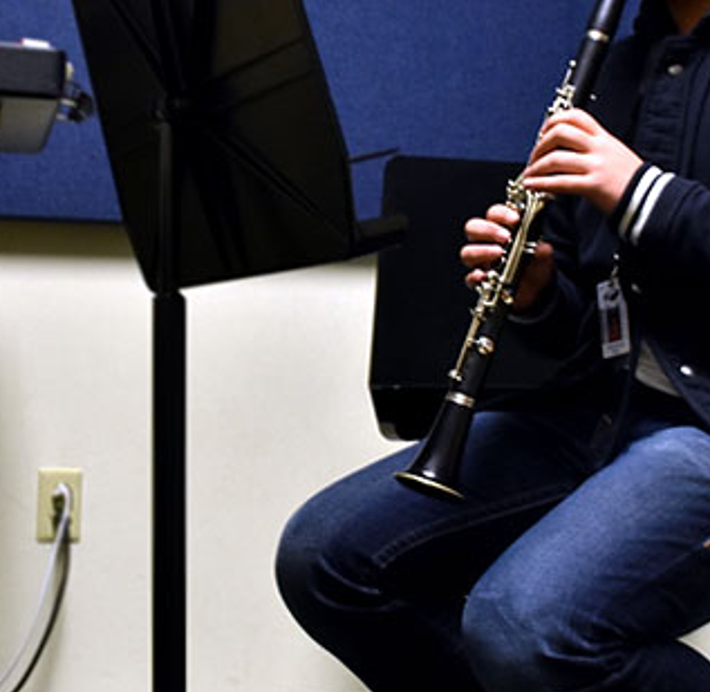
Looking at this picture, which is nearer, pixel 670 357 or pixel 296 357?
pixel 670 357

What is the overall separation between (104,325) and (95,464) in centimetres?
21

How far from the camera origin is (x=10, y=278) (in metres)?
2.10

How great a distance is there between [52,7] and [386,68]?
1.73 ft

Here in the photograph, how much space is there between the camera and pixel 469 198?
6.42 feet

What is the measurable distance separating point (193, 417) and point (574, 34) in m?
0.93

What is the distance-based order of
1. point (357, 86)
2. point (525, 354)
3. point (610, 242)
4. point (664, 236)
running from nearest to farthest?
point (664, 236), point (610, 242), point (525, 354), point (357, 86)

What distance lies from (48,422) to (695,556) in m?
1.16

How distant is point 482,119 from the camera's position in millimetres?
2389

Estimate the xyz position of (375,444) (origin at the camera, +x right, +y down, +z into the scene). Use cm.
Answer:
(3, 16, 231)

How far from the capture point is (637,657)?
1.23 meters

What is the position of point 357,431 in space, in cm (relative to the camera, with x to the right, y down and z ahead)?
(0, 14, 230)

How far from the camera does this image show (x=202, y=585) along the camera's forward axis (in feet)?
7.21

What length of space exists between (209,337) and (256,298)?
10cm

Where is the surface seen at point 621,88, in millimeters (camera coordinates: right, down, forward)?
(286, -276, 1548)

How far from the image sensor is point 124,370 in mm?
2167

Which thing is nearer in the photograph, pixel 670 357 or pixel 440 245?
pixel 670 357

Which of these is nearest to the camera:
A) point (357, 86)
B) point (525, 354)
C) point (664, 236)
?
point (664, 236)

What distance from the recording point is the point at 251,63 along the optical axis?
1115 mm

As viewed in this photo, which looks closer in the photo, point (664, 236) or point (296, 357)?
point (664, 236)

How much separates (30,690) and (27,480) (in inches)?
11.9

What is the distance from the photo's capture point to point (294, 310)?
226cm

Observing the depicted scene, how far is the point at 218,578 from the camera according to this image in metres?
2.21
